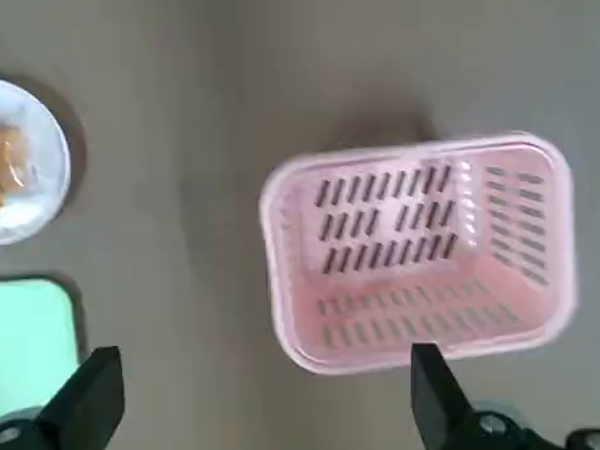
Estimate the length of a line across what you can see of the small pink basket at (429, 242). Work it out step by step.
True size ≈ 27.8 cm
Opposite edges: (268, 272), (572, 235)
Size in pixels = sqrt((572 - 268)^2 + (272 - 235)^2) = 306 px
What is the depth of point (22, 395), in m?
0.60
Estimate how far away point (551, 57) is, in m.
0.58
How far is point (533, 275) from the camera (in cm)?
50.2
